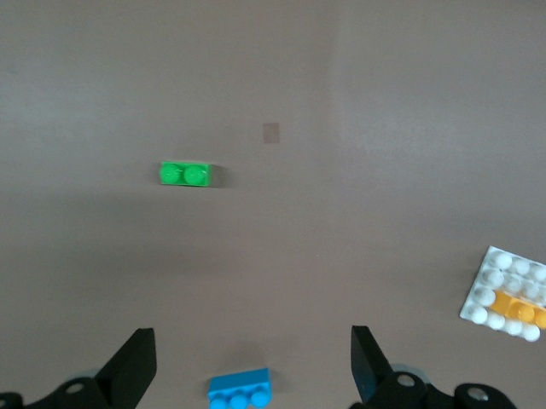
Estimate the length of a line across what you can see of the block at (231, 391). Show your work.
Real span: about 9.7 cm
Endpoints: (208, 395), (270, 387)
Span in pixels = sqrt((270 - 208)^2 + (395 - 387)^2) = 63 px
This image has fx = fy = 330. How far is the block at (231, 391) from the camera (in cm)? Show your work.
Distance = focal length * real span / span in pixels = 330 * 9.7 / 63 = 50.8 cm
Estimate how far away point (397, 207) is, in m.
0.514
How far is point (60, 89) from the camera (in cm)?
46.9
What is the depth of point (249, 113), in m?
0.487
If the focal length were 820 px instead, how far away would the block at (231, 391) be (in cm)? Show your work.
Distance = focal length * real span / span in pixels = 820 * 9.7 / 63 = 126.3 cm
